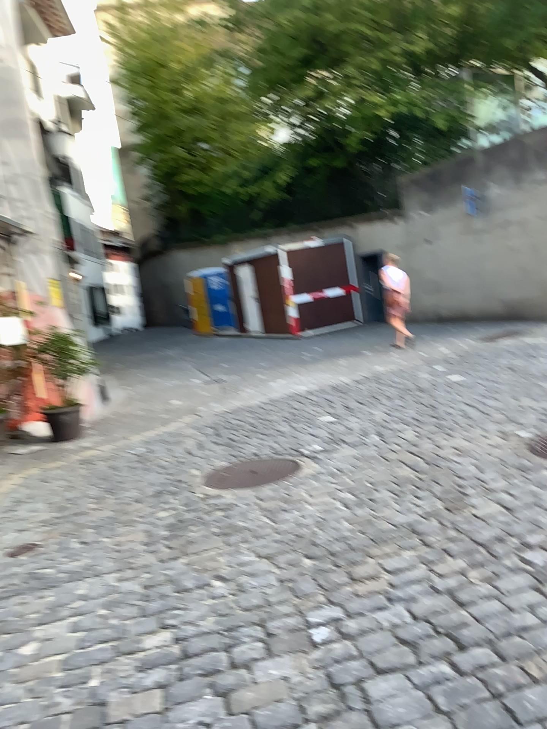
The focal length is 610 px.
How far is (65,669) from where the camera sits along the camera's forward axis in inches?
88.7

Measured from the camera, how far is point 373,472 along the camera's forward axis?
3.92m

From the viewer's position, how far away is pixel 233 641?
2264mm

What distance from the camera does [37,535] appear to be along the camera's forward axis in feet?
12.3

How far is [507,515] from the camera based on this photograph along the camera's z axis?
9.69ft

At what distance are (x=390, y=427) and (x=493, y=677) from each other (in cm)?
315

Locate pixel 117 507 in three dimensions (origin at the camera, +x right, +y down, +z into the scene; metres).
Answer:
(-1.04, 1.01, 4.05)

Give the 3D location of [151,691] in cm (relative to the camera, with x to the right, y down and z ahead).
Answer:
(-41, 113, 204)

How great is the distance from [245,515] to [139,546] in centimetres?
62

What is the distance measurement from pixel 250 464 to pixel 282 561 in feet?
5.48

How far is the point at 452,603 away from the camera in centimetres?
228

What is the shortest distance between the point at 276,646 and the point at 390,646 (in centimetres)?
41

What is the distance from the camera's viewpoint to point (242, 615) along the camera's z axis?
244cm

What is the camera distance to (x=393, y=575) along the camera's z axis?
8.43 feet

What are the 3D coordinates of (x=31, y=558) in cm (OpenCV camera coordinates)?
(-134, 112, 338)

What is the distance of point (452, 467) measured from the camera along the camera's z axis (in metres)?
3.75
